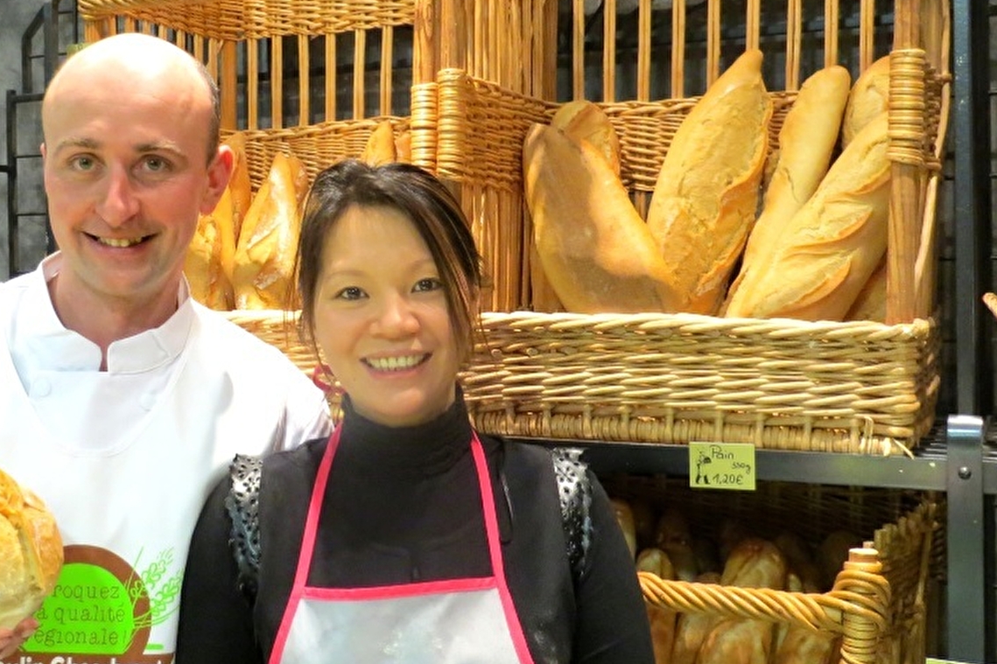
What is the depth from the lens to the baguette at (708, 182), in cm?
174.0
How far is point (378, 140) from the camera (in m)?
1.98
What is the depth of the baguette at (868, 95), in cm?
168.8
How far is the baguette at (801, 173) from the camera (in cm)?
171.8
